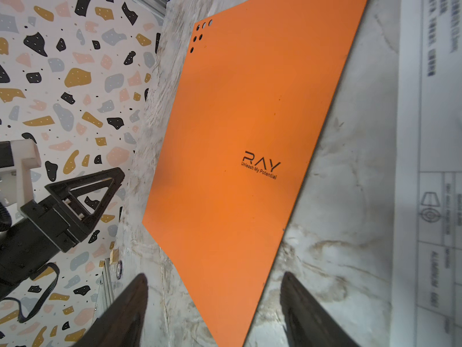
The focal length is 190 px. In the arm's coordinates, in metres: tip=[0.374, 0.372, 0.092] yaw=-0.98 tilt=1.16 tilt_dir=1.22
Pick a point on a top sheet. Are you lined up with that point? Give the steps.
Top sheet: at (265, 59)
Spot straight below the gripper: (292, 272)
Gap right in the image ≈ 0.009 m, after correcting for the viewing angle (in raw pixels, the point is left of the landing spot)
Gap up in the image ≈ 0.169 m
Image right, in the arm's axes = (cos(yaw), sin(yaw)) = (cos(-0.98), sin(-0.98)) = (0.557, -0.830)
Image up, in the arm's axes = (-sin(yaw), cos(yaw)) = (0.830, 0.557)
Move = gap right · image right + gap up · image up = 0.009 · (0.557, -0.830) + 0.169 · (0.830, 0.557) = (0.145, 0.087) m
New position = tip + move = (0.374, 0.372) + (0.145, 0.087) = (0.519, 0.459) m
Distance to move = √(0.145² + 0.087²) = 0.169 m
Lined up (within 0.02 m)? 0.169 ≥ 0.02, so no
